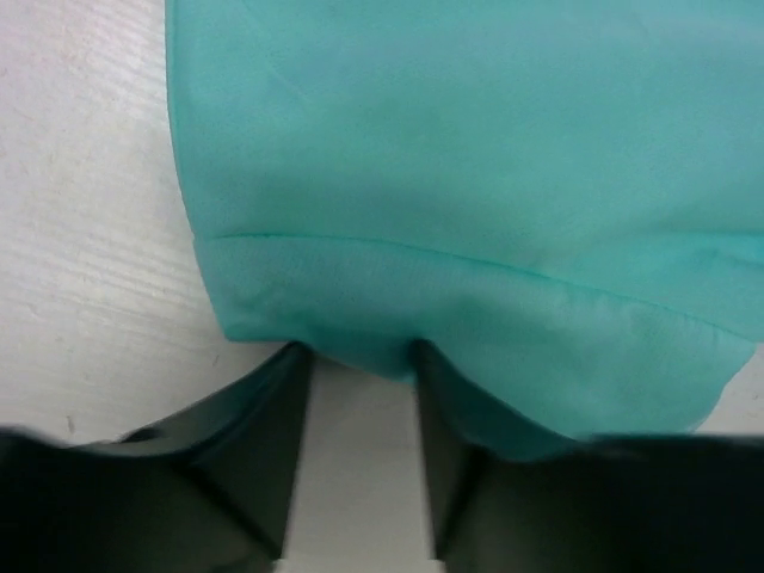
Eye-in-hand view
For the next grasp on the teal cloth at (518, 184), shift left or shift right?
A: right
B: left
A
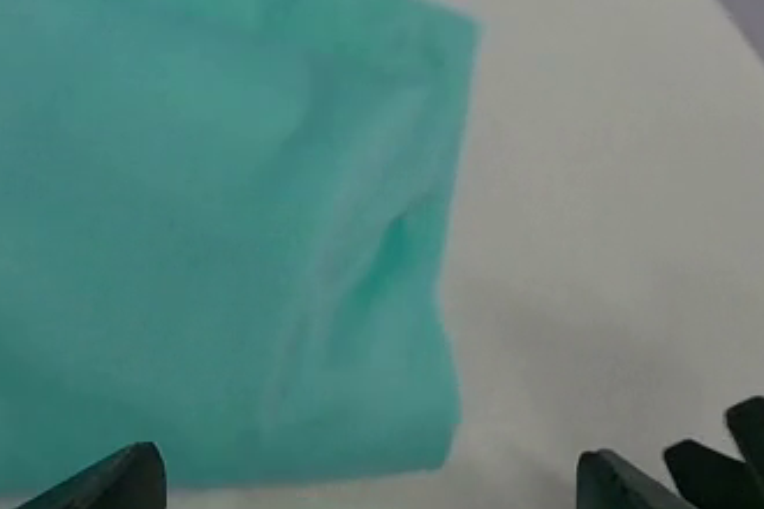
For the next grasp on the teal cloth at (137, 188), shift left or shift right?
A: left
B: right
A
